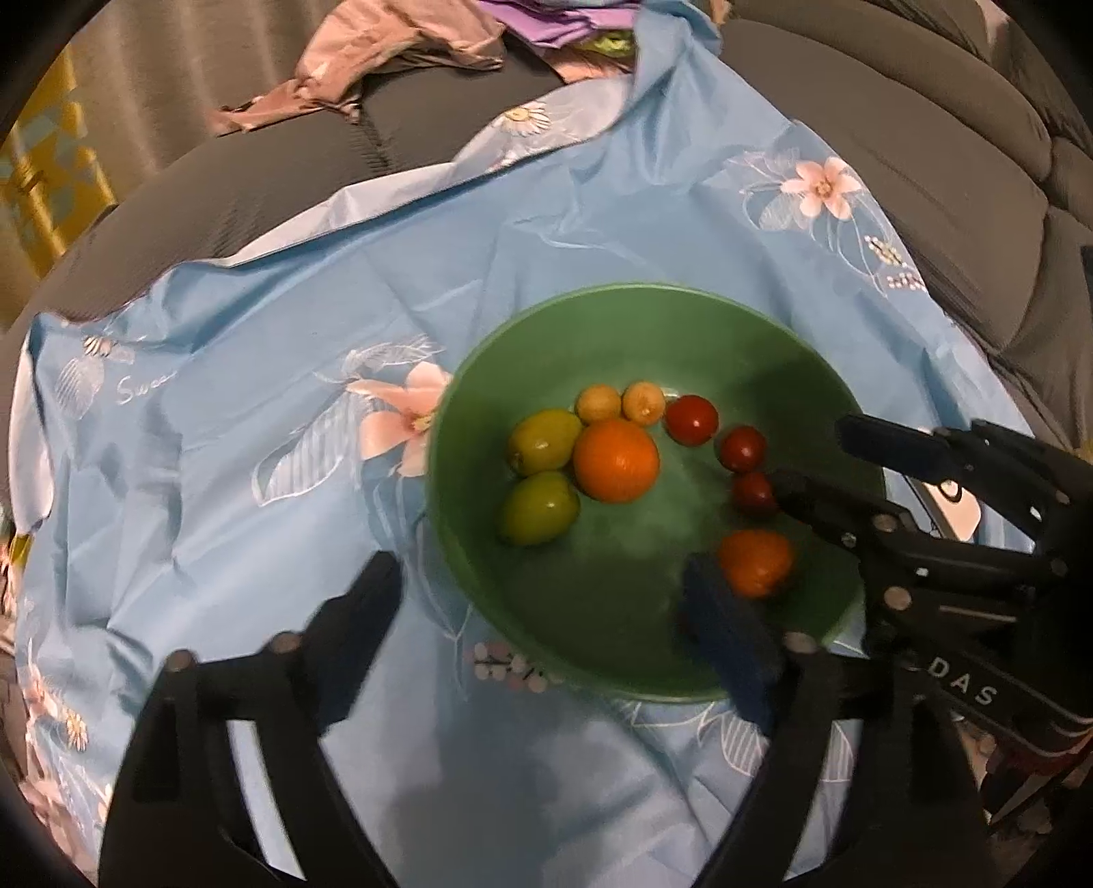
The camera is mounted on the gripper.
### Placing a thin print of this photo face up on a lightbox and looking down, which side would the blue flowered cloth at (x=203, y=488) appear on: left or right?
left

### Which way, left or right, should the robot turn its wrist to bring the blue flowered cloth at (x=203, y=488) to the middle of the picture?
left

